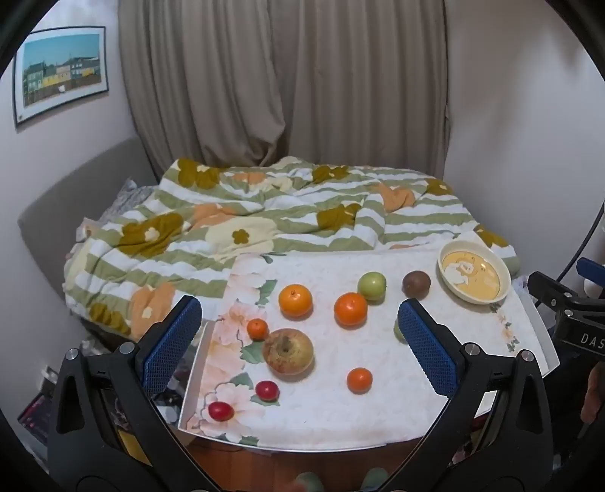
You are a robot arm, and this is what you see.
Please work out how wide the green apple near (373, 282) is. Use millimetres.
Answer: Maybe 52 millimetres.
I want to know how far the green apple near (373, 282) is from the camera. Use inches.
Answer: Roughly 15.4 inches.
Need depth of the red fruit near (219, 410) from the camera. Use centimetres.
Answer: I'd estimate 23.7 centimetres.
